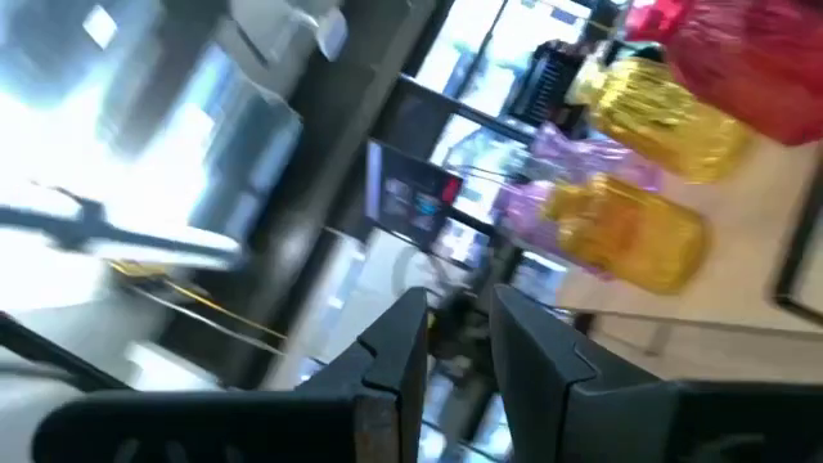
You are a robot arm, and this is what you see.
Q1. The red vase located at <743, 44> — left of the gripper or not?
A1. No

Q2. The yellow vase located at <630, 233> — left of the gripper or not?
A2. No

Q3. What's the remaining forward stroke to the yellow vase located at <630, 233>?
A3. Around 15.0cm

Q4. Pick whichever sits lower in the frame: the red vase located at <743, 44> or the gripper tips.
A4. The gripper tips

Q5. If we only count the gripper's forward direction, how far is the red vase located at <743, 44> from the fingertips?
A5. Around 12.3cm

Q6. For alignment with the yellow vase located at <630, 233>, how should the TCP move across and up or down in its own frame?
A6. Right: 12.2cm, down: 3.7cm

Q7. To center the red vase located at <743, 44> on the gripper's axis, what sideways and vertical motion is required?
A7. Right: 14.5cm, up: 7.1cm

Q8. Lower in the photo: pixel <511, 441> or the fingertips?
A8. Pixel <511, 441>

